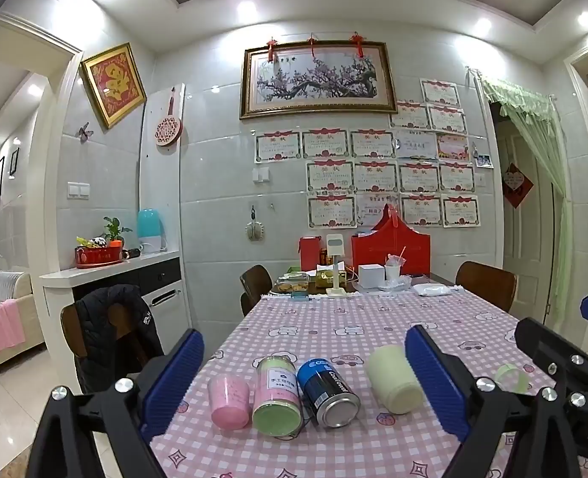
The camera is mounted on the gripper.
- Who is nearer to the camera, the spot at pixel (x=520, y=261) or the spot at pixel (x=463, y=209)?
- the spot at pixel (x=463, y=209)
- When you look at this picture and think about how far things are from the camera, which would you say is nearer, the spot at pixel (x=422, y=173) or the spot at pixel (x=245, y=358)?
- the spot at pixel (x=245, y=358)
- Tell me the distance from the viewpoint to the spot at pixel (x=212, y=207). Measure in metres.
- 1.57 m
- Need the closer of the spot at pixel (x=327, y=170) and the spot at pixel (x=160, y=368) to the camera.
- the spot at pixel (x=160, y=368)
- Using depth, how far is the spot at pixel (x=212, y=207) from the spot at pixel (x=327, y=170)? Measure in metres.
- 0.73 m
